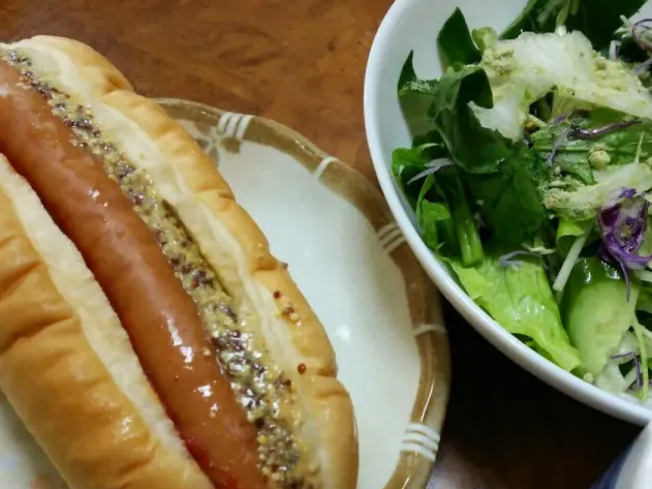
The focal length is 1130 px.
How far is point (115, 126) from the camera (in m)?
0.30
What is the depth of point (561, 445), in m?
0.29
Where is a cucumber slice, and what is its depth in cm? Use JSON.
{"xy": [596, 311], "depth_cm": 29.5}
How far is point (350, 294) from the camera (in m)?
0.31
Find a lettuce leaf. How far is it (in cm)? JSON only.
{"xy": [520, 304], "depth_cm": 28.9}
